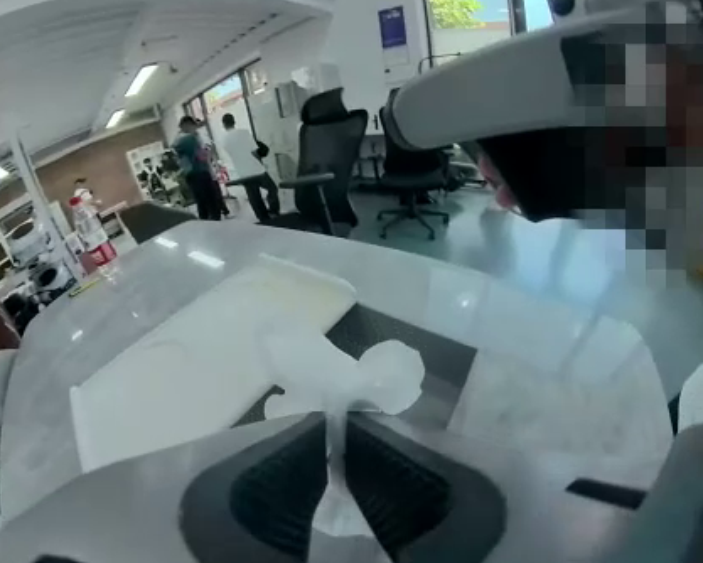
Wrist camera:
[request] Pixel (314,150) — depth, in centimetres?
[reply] 133.5 cm
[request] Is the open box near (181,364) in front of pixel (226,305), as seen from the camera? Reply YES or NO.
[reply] YES
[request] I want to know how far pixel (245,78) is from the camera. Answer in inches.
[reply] 138.4 in
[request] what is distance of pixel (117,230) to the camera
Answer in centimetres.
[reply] 467.9 cm
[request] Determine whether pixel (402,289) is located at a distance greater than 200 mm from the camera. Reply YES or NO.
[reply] YES
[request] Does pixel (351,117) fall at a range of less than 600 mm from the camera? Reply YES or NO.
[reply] NO
